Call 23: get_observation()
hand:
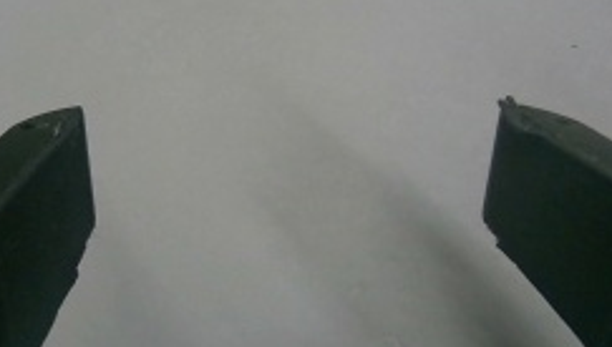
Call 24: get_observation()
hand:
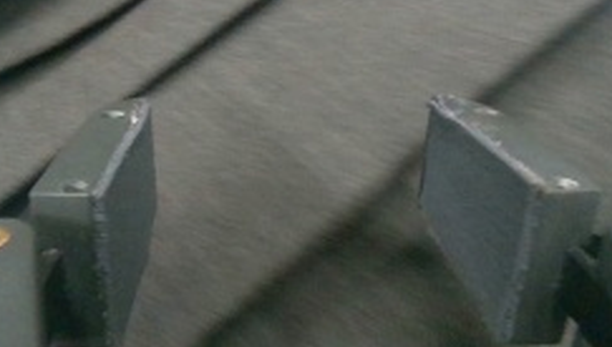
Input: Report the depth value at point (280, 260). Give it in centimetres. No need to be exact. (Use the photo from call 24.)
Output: As far as I can tell, point (280, 260) is 11 centimetres from the camera.
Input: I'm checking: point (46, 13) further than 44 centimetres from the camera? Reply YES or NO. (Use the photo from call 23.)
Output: NO
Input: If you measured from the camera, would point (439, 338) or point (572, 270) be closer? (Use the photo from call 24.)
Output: When point (439, 338) and point (572, 270) are compared by distance to the camera, the closer is point (572, 270).
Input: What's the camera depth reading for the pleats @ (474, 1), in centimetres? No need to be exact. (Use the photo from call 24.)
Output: The estimated depth of the pleats @ (474, 1) from the camera is 14 centimetres.
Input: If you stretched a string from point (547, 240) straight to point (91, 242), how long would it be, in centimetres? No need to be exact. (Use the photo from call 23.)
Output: The straight-line distance between point (547, 240) and point (91, 242) is 13 centimetres.
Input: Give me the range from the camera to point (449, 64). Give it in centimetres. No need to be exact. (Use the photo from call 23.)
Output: Seen from the camera, point (449, 64) lies at a depth of 16 centimetres.
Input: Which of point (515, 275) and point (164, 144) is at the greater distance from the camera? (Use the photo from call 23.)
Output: Between point (515, 275) and point (164, 144), the one lying at greater depth is point (164, 144).
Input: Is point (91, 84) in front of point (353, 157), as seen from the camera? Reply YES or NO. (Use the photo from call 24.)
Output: NO
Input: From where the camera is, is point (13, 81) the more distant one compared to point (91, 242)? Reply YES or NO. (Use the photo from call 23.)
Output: YES
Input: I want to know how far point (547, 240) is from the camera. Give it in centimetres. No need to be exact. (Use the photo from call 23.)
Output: The z-distance from the camera to point (547, 240) is 9 centimetres.
